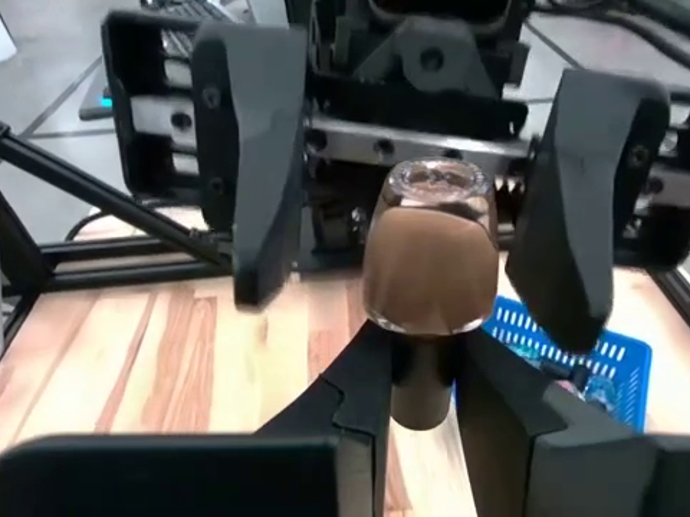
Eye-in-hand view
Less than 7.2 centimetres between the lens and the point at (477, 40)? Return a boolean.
false
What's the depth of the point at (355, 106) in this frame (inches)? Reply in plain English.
The camera sees the point at (355, 106) at a depth of 5.4 inches.
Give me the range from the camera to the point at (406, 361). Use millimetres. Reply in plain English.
The camera is separated from the point at (406, 361) by 93 millimetres.
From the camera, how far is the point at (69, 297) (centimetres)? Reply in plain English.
Along the camera's viewing axis, the point at (69, 297) is 56.5 centimetres out.
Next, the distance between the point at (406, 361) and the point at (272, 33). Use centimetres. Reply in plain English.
A straight line from the point at (406, 361) to the point at (272, 33) would be 8.5 centimetres long.
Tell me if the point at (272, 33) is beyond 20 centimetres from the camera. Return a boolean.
false
